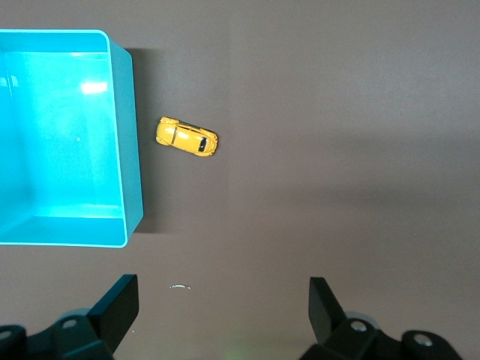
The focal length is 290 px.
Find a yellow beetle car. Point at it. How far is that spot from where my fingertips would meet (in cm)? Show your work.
Where the fingertips would meet: pixel (224, 293), depth: about 16.4 cm
Yellow beetle car: pixel (187, 138), depth: about 48.7 cm
Forward = object depth - fingertip depth = 48.7 - 16.4 = 32.3 cm
Right of the fingertips: about -8.1 cm
Down from the fingertips: about -13.7 cm
Distance = sqrt(forward^2 + right^2 + down^2) = sqrt(32.3^2 + (-8.1)^2 + (-13.7)^2) = 36.0 cm
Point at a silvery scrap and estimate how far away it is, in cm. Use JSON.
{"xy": [178, 286], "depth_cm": 59.5}
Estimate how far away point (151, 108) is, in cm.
50.8
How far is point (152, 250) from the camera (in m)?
0.576
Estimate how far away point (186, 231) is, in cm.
56.4
